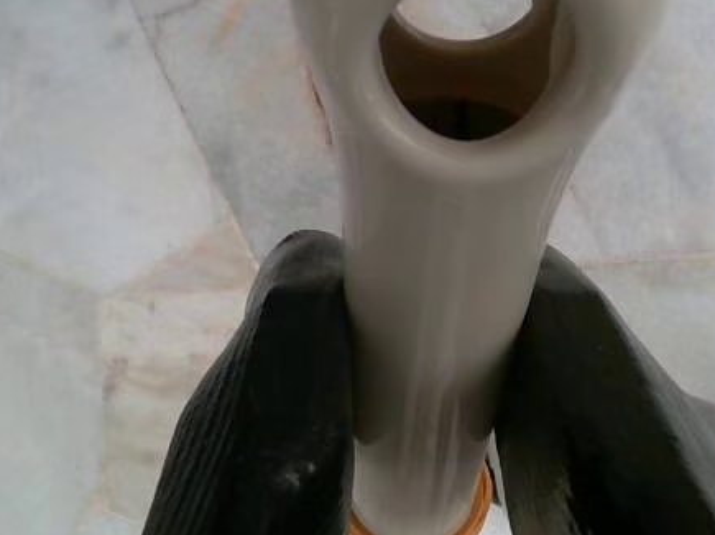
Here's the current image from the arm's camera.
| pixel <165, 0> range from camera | 70 centimeters |
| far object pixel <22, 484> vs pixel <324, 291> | pixel <22, 484> |
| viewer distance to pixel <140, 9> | 71 centimeters |
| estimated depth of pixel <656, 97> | 63 centimeters |
